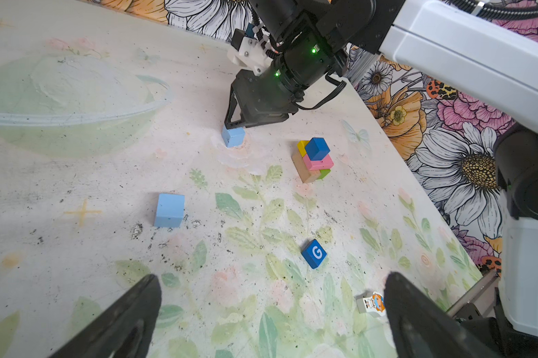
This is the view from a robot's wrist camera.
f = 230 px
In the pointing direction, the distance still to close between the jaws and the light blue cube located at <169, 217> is 15.8 centimetres.
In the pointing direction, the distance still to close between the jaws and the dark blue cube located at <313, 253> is 19.6 centimetres.
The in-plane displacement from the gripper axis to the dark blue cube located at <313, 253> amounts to 6.4 centimetres right and 19.9 centimetres down.
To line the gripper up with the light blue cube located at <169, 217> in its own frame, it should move 12.3 centimetres left and 9.9 centimetres down.
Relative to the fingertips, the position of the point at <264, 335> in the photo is lower.
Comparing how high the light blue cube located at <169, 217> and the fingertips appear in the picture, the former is higher.
